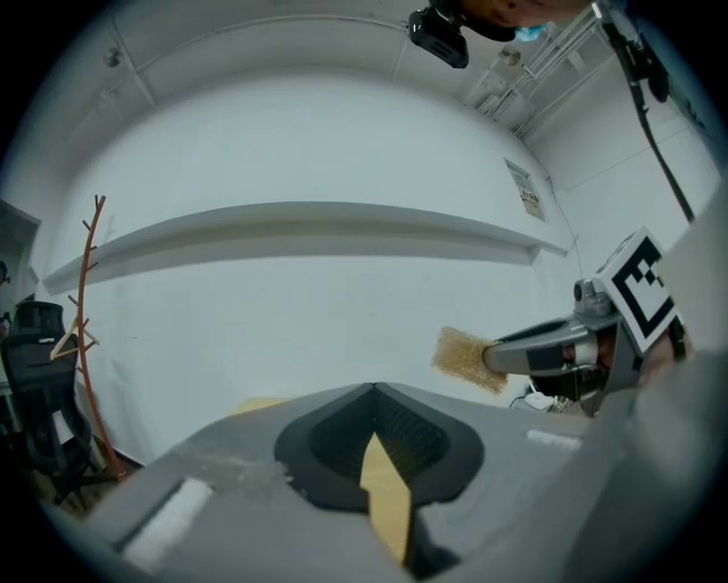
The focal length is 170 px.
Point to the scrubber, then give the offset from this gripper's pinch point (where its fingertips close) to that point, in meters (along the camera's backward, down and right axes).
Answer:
(464, 355), offset (-0.056, 0.015, 0.098)

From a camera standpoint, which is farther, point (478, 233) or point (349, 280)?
point (478, 233)

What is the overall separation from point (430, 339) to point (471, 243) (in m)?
0.532

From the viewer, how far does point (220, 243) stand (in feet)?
1.956

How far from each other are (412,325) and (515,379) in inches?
29.06

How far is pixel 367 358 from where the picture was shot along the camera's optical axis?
648mm

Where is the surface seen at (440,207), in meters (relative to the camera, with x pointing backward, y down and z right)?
(-0.611, -0.340, 0.295)

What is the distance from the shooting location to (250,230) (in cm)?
62.7

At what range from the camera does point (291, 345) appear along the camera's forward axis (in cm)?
61.0

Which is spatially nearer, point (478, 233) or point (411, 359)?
point (411, 359)

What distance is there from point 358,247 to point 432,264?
333 millimetres

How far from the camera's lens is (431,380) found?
66.8cm

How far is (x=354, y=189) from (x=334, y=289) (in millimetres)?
380

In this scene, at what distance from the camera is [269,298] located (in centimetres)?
61.4

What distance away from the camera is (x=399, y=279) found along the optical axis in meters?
0.700

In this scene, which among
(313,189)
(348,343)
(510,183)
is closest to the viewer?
(313,189)

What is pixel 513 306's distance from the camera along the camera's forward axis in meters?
0.775

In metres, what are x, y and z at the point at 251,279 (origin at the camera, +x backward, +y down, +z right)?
(-0.609, -0.055, -0.457)
